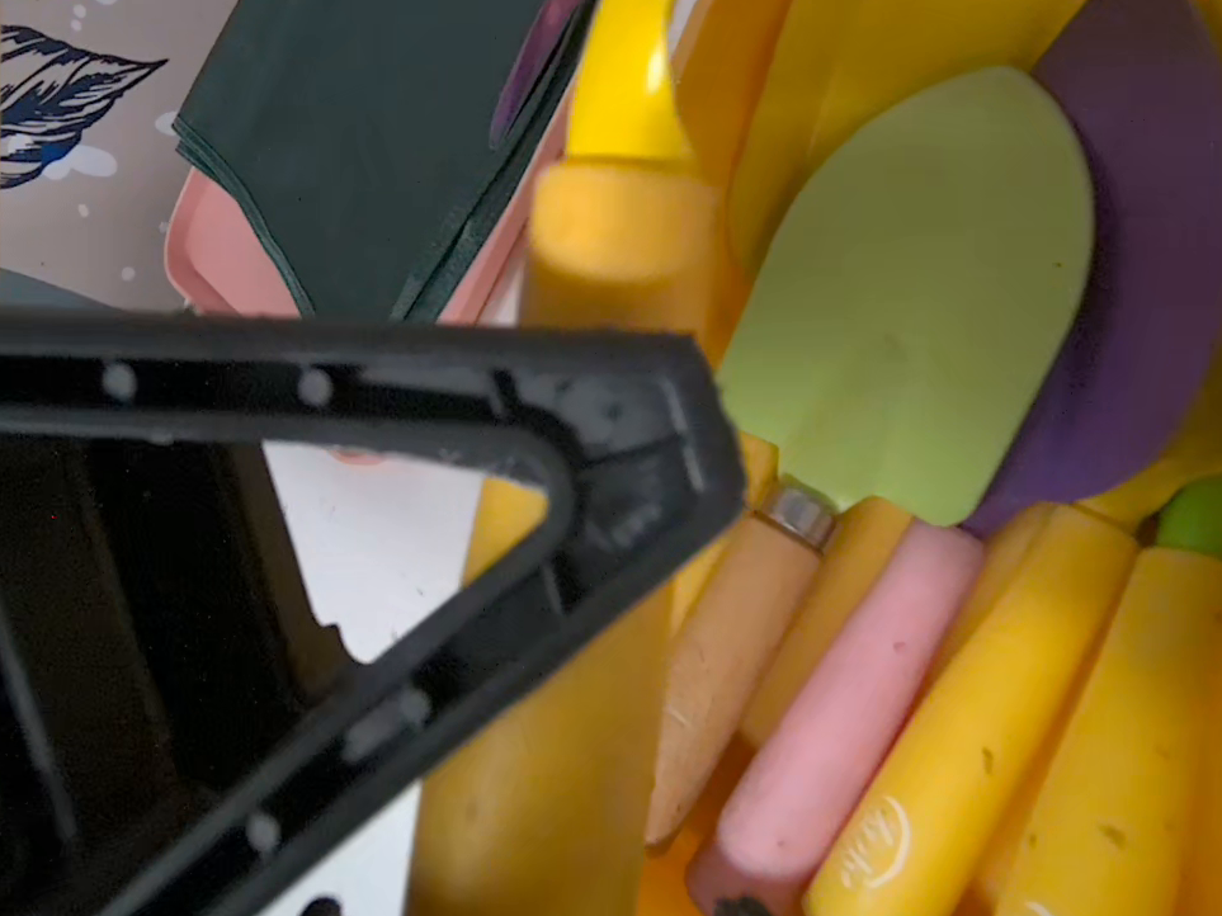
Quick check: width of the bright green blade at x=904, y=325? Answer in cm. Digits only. 6.8
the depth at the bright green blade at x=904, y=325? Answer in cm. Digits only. 19.8
